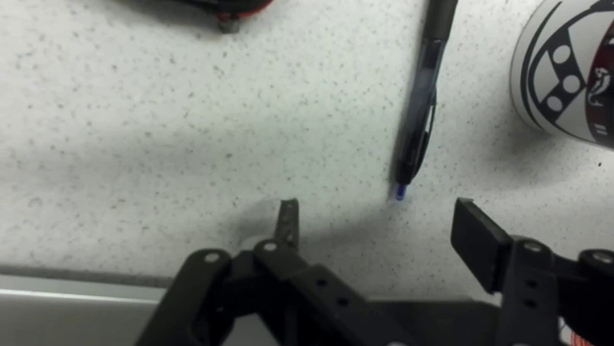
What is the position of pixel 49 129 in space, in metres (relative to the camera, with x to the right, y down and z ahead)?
(-0.102, -0.018, 0.139)

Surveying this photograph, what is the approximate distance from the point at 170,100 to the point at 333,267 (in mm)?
124

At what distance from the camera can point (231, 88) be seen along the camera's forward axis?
15.2cm

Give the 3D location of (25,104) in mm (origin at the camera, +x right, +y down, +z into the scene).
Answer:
(-107, -27, 133)

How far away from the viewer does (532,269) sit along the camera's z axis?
10.0 centimetres

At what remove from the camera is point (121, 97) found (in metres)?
0.141

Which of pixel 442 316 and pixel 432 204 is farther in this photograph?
pixel 432 204

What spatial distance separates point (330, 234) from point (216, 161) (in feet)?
0.244

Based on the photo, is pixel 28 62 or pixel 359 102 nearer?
pixel 28 62

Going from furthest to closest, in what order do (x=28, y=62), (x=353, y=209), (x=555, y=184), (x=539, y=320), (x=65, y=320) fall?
(x=555, y=184)
(x=353, y=209)
(x=65, y=320)
(x=28, y=62)
(x=539, y=320)

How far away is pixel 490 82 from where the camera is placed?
0.188 meters

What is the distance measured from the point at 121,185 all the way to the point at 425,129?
14.7 cm

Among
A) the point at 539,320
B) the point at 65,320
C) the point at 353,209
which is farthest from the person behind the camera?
the point at 353,209

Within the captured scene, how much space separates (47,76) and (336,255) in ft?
0.513

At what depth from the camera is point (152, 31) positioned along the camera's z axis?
13.6 cm

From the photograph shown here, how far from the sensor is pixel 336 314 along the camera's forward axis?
8.3 cm

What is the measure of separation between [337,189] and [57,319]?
13.8cm

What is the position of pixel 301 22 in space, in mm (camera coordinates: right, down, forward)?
(-3, -65, 151)

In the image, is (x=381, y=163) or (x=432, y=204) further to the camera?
(x=432, y=204)

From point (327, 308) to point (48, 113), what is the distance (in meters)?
0.130

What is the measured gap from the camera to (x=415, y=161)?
18.4 cm

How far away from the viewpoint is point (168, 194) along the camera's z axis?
161 millimetres

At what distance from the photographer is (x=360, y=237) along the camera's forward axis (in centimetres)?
20.0
